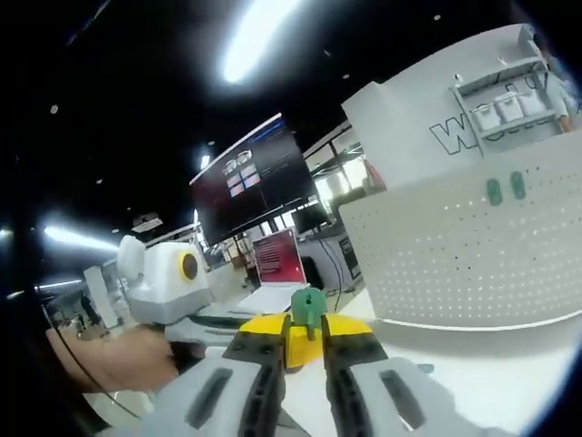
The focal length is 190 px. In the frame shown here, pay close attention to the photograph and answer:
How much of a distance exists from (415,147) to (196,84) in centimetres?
285.3

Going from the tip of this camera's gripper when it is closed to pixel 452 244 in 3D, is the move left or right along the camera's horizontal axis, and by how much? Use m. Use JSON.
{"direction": "right", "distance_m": 0.274}

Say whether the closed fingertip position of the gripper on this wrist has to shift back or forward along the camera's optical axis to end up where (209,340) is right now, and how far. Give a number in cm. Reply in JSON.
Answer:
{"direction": "back", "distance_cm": 2.0}

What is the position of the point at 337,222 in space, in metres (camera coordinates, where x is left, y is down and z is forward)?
(-0.569, -0.025, 3.116)

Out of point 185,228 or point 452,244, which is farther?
point 185,228

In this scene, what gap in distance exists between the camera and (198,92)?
5.061 feet

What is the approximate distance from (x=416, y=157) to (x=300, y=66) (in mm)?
1947

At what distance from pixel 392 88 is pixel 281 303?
3044 millimetres

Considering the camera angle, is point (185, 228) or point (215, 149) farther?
point (185, 228)

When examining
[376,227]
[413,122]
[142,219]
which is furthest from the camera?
[142,219]

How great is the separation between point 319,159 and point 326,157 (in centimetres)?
24.4

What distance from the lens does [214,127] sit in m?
2.346

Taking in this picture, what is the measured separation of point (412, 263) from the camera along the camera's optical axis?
37.2cm

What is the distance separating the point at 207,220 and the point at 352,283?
2.276 metres

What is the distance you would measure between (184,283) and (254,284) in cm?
457.7

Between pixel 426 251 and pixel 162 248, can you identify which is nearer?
pixel 162 248

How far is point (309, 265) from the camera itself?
2.653 metres

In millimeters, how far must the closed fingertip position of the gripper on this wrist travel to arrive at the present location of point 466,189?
309

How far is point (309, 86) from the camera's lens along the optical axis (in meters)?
2.191

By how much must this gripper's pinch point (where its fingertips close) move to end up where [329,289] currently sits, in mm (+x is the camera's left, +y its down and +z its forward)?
(-383, 917, 2590)

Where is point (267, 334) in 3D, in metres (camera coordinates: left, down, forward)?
(0.016, 0.051, 0.077)

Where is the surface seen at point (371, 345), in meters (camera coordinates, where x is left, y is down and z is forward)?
(-0.029, 0.052, 0.067)

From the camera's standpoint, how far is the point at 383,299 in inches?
18.70

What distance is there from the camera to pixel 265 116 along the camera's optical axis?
2602 mm

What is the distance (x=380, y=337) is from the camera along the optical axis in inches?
17.31

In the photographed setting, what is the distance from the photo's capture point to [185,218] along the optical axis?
5127mm

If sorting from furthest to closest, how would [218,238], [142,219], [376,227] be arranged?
1. [142,219]
2. [218,238]
3. [376,227]
